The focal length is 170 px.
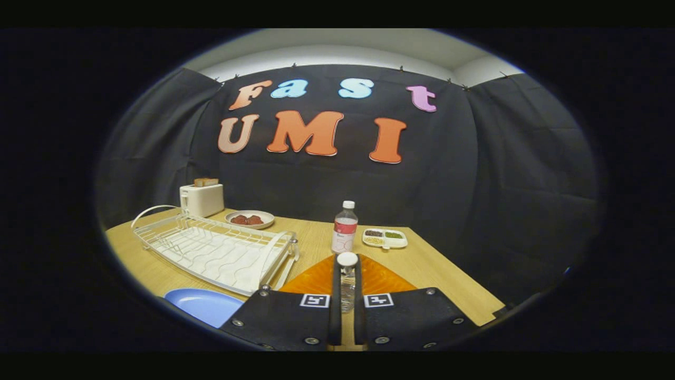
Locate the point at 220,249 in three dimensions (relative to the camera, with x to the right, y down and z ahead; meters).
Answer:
(-0.315, 0.157, 0.345)

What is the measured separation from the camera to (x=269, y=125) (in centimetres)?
67.1

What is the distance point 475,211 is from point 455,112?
23.09 inches

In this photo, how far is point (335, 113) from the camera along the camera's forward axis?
66.7 centimetres

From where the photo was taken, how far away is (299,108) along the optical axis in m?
0.660

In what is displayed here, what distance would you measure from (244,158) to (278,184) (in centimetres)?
22.8

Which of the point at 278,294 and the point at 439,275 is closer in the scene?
the point at 278,294

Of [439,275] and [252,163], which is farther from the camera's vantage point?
[252,163]

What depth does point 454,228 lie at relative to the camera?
71.6 centimetres

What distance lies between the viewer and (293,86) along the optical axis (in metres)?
0.639

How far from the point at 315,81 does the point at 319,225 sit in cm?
75.6

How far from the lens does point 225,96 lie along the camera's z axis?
2.073 feet

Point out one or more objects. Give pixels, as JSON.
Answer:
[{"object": "water bottle", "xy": [345, 228]}, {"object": "white wire dish rack", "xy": [216, 250]}, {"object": "spoon", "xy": [347, 287]}, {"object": "blue plate", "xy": [203, 306]}, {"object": "orange basket", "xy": [379, 277]}]

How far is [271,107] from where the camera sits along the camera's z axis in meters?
0.656

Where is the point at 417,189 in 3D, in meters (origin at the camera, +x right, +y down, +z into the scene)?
(0.340, -0.040, 0.733)

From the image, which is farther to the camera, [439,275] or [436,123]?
[436,123]

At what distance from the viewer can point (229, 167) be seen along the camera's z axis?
0.699 m

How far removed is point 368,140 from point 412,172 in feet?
0.826
